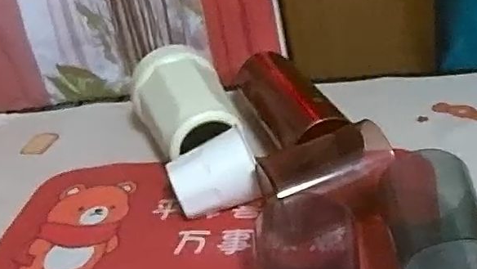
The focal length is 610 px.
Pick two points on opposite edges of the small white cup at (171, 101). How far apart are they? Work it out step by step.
Real span ≈ 8.3 cm
Endpoints: (140, 119), (217, 77)
Span in pixels = √((217 - 140)² + (119 - 77)²) = 88 px
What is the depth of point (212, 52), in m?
0.884
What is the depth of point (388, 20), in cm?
71.0
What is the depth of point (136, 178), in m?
0.565
